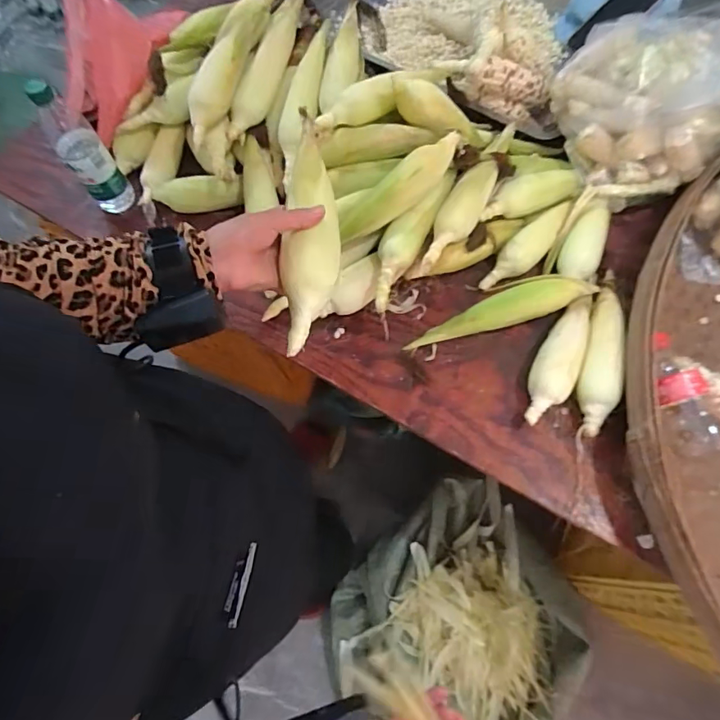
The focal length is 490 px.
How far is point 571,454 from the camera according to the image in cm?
66.7

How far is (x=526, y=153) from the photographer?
2.695 feet

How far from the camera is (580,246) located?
74.8 cm

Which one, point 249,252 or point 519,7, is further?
point 519,7

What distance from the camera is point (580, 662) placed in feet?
3.183

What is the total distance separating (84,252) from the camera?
38.8cm

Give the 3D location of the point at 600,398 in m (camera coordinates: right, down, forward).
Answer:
(0.318, 0.051, 0.650)

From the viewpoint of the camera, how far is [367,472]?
1.440 m

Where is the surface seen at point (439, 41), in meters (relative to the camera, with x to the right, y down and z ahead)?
(0.155, -0.617, 0.954)

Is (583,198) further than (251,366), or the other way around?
(251,366)

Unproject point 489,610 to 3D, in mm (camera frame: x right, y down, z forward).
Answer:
(259, 503, 988)

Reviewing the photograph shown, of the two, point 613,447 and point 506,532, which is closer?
point 613,447

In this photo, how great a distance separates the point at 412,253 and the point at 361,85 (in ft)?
0.848

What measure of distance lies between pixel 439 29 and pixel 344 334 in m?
0.666

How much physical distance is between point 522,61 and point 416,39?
0.855 feet

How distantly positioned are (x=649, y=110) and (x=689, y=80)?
0.177 feet

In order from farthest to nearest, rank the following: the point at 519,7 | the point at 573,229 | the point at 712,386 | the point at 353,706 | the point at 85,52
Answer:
the point at 519,7
the point at 85,52
the point at 573,229
the point at 712,386
the point at 353,706

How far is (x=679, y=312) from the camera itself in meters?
0.724

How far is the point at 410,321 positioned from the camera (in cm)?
75.6

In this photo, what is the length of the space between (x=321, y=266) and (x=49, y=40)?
2.609 metres

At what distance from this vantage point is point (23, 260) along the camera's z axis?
371mm

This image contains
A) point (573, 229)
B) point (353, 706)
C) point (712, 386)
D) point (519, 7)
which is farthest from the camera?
point (519, 7)

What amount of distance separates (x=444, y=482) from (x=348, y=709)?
73.3 cm
